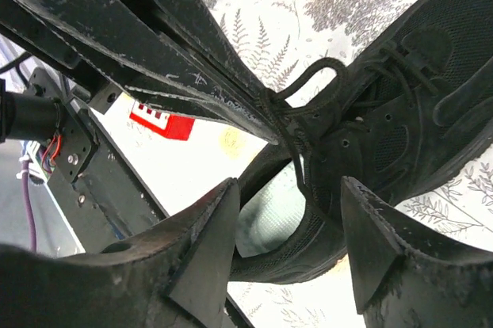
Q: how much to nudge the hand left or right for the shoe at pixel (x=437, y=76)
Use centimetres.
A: Right 8.7 centimetres.
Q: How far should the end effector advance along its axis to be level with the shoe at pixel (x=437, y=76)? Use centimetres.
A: Approximately 7.6 centimetres.
